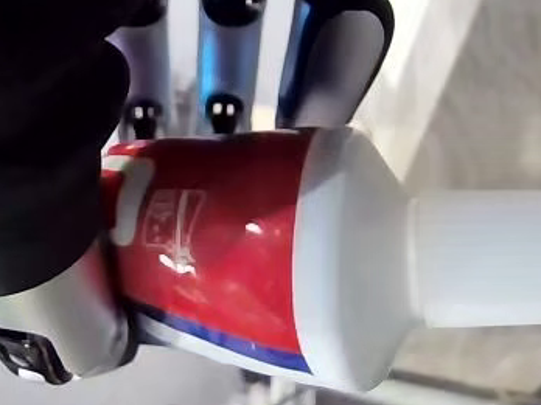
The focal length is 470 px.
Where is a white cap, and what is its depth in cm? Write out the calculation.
Location: (499, 256)
Endpoints: (508, 192), (512, 325)
Apparent size = √((512 − 508)² + (325 − 192)²) = 133 px
Physical size ≈ 2.3 cm
Distance from the camera = focal length × physical size / apparent size = 470 × 2.3 / 133 = 8.1 cm
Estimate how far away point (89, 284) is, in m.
0.077
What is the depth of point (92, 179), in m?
0.066
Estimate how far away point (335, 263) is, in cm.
7.0
